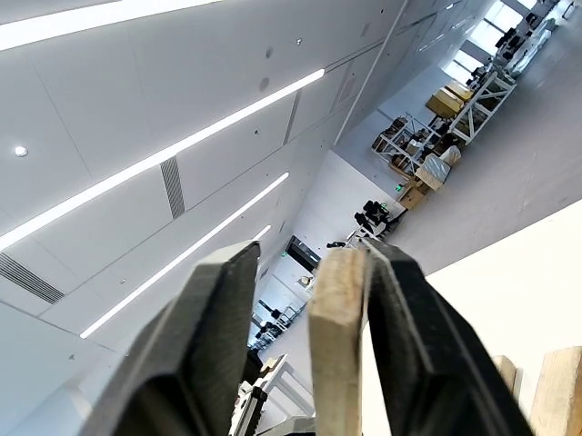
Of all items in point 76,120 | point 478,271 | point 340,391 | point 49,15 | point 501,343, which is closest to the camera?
point 340,391

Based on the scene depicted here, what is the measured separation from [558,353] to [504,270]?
0.651 feet

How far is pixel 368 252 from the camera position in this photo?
8.8 centimetres

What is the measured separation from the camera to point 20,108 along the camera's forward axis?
1.347 m

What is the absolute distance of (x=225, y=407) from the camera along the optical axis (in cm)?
7.3

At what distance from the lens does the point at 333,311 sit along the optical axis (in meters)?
0.074

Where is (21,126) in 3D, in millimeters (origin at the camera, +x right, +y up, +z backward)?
(-1432, 544, -1398)

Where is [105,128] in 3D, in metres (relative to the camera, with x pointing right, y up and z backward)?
(-1.209, 0.650, -1.726)

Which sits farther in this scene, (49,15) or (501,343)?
(49,15)

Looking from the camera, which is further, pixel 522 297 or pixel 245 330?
pixel 522 297

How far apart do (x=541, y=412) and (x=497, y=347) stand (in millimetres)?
110

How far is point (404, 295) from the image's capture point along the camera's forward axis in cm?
6.5

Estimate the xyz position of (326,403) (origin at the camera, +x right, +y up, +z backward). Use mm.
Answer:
(8, -52, -84)

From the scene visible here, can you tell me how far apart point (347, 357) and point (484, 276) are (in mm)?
463

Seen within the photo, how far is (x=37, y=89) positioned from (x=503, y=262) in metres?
2.017

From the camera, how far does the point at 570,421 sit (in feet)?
0.636

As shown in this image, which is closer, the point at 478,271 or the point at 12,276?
the point at 478,271

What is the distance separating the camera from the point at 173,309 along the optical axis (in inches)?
2.44

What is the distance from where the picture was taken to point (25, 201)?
5.383 ft

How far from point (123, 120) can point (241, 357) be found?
216.2 centimetres

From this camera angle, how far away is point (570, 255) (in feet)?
1.034

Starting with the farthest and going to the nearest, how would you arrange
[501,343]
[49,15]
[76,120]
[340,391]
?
1. [76,120]
2. [49,15]
3. [501,343]
4. [340,391]

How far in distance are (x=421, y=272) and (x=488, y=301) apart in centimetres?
40.7
